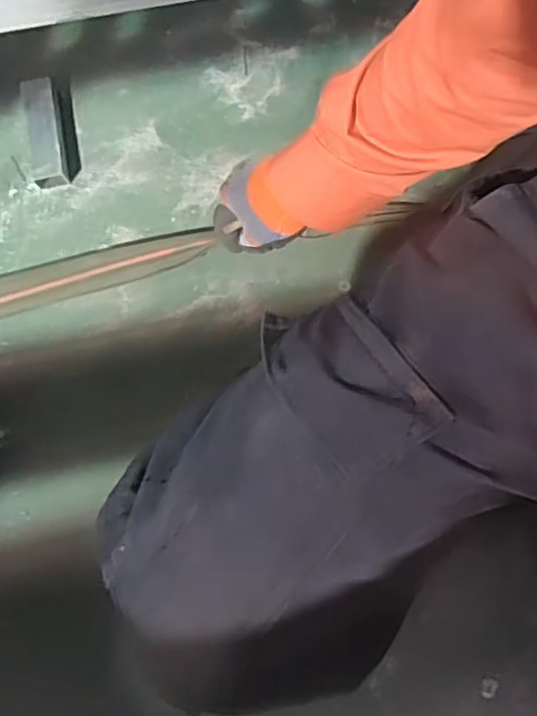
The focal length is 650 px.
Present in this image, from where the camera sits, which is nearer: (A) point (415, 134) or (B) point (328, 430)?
(B) point (328, 430)

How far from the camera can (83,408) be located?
0.872 metres

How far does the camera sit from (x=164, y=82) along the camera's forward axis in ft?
3.227

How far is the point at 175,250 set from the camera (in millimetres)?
884

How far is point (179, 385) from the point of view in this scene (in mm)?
864

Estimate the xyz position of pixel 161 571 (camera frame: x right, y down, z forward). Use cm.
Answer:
(-4.9, 10.2, 36.0)

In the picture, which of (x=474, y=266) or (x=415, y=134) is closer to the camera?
(x=474, y=266)

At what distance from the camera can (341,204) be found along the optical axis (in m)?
0.502

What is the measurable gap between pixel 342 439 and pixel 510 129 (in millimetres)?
227

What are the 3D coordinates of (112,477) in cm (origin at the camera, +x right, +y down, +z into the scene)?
(-17.7, 13.3, 85.8)

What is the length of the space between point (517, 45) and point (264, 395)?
235 millimetres

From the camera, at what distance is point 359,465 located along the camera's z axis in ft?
1.072

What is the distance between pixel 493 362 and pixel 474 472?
0.195 feet

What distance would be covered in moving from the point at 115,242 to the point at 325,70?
0.408 metres

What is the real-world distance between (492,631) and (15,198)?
83.6cm

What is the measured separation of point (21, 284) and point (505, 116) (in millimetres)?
716

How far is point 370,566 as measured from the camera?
340 millimetres

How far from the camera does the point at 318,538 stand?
0.331 metres

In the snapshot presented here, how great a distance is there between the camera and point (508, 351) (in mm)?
345

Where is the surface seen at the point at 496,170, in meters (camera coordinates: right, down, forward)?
(0.157, -0.130, 0.412)
